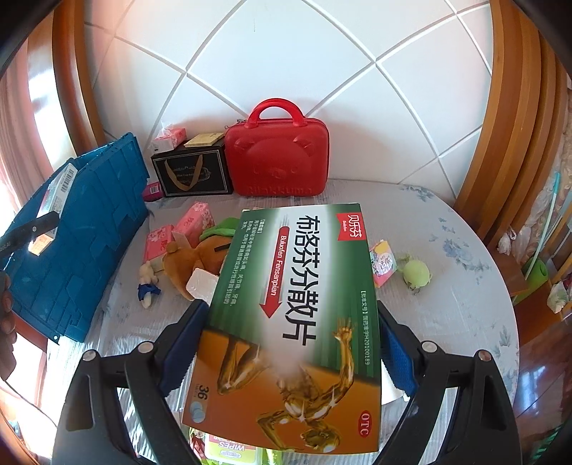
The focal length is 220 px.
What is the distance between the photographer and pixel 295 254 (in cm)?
12.1

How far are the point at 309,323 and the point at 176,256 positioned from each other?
378mm

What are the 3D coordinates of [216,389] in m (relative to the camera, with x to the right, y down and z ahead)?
(-0.031, 0.064, 0.076)

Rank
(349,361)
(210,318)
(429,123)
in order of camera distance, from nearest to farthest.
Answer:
(349,361)
(210,318)
(429,123)

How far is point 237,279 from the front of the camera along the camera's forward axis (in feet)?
0.378

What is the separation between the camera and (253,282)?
113 millimetres

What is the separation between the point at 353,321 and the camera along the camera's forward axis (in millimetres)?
92

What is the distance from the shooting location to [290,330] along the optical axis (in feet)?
0.305

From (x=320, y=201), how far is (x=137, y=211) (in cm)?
58.3

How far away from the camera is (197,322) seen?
93 mm

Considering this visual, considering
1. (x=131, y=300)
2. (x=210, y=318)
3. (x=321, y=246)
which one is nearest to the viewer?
(x=210, y=318)

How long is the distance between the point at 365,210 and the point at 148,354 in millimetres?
667

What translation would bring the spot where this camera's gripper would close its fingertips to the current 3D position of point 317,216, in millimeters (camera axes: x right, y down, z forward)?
(19, -53, 10)

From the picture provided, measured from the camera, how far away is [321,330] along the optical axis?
0.299 ft

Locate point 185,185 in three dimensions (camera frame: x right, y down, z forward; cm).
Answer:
(-35.7, -20.0, 69.9)

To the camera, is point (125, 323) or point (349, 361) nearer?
point (349, 361)

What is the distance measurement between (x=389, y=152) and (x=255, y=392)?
2.683ft

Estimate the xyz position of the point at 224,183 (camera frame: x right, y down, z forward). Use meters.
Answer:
(-0.206, -0.196, 0.700)

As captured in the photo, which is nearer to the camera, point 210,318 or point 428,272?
point 210,318

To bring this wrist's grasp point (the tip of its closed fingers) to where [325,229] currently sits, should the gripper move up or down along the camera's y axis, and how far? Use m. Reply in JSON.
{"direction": "up", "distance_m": 0.044}

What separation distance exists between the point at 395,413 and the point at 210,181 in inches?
31.71

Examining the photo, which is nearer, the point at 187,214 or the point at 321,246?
the point at 321,246

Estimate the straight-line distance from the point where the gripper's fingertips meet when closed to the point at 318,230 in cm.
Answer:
4.7

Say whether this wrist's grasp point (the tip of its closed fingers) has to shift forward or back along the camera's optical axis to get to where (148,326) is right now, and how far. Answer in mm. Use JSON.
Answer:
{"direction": "forward", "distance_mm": 272}

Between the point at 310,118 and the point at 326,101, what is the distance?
105 mm

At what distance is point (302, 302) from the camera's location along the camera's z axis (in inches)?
4.01

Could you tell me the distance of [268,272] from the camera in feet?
0.379
